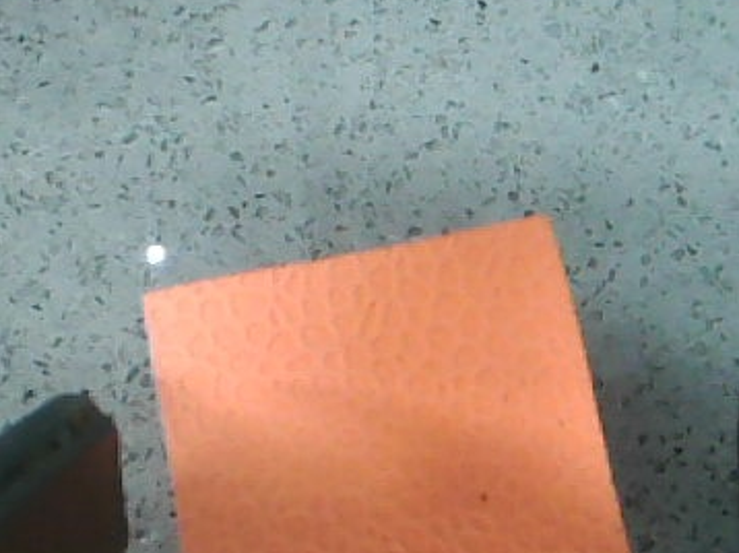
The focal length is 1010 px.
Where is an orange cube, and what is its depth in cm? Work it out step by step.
Position in the image: (399, 516)
Endpoints: (181, 522), (599, 425)
Apparent size = √((599 − 181)² + (522 − 425)²) = 429 px
True size ≈ 5.6 cm
Depth = focal length × true size / apparent size = 1010 × 5.6 / 429 = 13.2 cm
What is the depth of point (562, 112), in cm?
22.0
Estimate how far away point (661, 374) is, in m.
0.202
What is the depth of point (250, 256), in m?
0.205
